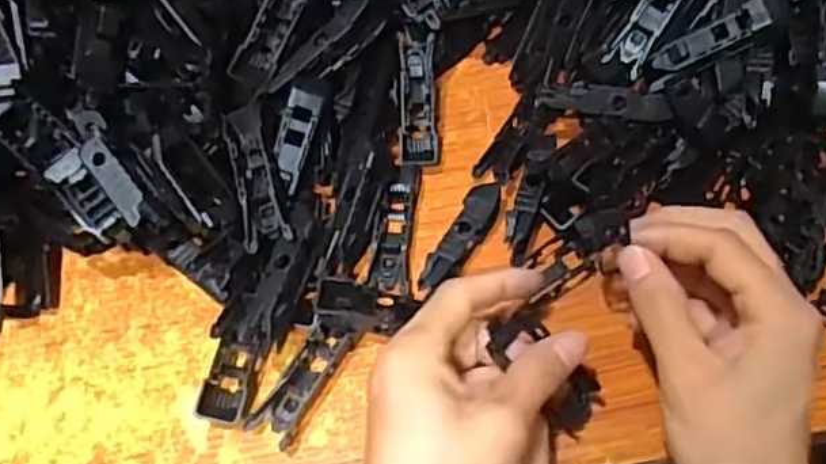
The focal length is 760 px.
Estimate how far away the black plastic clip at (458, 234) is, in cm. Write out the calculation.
Edges: (498, 182), (429, 294)
True size: about 6.1 cm
Apparent size = sqrt((498 - 429)^2 + (294 - 182)^2) = 132 px
Distance from the camera = focal length * true size / apparent size = 760 * 6.1 / 132 = 35.1 cm
